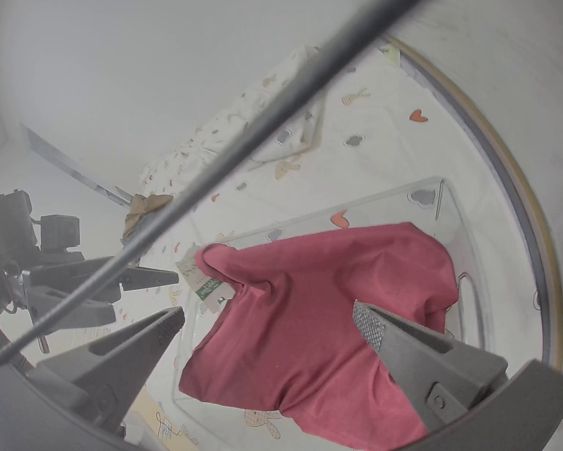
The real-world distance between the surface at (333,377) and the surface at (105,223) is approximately 411.7 centimetres.
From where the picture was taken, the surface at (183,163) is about 89.4 centimetres away.
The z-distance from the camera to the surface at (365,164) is 33.9 centimetres.
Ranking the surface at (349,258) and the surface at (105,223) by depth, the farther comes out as the surface at (105,223).
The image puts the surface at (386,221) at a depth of 27.3 centimetres.
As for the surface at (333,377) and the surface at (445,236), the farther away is the surface at (445,236).
